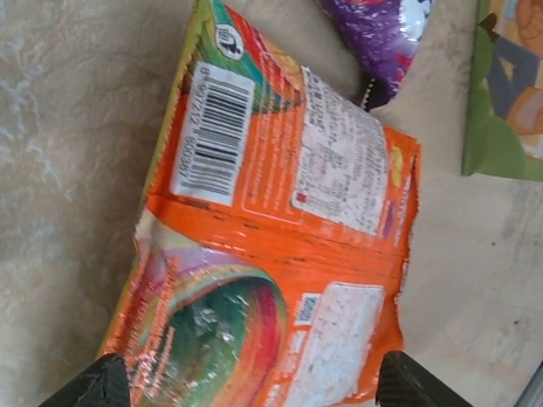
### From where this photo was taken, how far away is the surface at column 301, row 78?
0.148m

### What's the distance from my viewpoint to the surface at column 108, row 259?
0.130m

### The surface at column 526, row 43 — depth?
0.270m

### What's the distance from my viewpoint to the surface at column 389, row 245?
0.203m

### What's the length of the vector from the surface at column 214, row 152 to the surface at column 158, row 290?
0.040m

